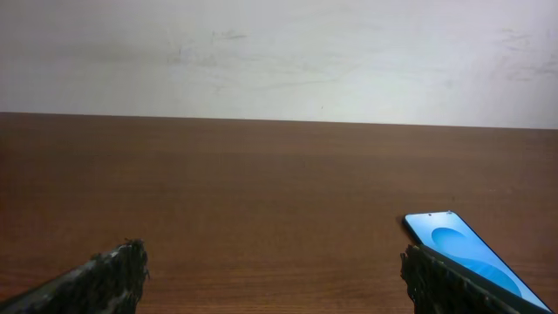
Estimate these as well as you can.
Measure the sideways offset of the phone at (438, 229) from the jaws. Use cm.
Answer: right: 19.5
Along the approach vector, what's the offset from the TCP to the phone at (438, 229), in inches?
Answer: 7.9
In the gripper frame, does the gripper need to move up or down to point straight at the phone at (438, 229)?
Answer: down
